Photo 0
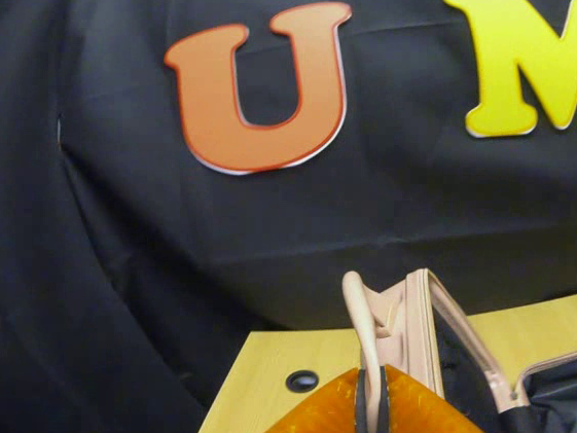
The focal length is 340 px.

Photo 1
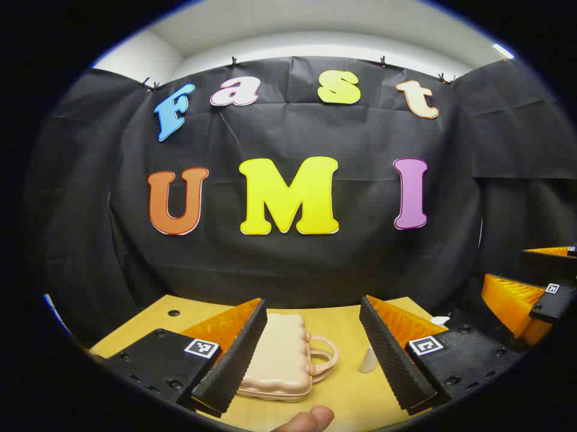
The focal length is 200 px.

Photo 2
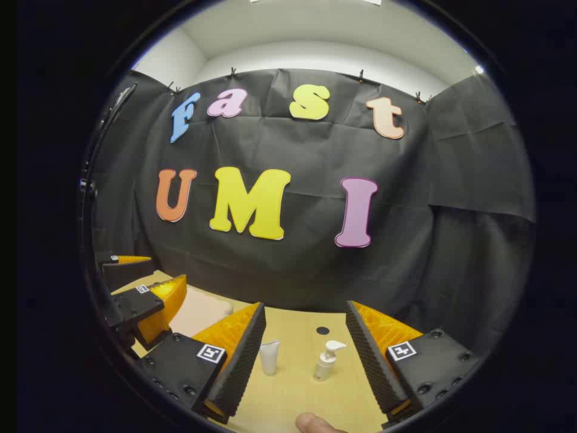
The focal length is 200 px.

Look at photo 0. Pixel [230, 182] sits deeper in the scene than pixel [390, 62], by 12.0cm.
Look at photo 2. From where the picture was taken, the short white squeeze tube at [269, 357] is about 36.5cm away.
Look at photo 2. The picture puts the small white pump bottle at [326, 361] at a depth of 34.1cm.
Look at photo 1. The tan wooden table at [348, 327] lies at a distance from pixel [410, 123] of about 92.6cm.
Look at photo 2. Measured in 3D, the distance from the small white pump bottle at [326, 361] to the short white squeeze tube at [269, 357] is 14.8cm.
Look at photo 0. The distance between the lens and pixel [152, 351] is 65.4cm.
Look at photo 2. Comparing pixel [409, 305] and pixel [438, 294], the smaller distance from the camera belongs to pixel [438, 294].
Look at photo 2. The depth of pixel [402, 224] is 76.3cm.
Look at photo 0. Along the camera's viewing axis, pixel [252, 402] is 41.3cm out.
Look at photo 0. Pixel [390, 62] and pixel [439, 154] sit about 16.6cm from each other.
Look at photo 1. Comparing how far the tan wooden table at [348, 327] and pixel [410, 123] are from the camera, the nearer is the tan wooden table at [348, 327].
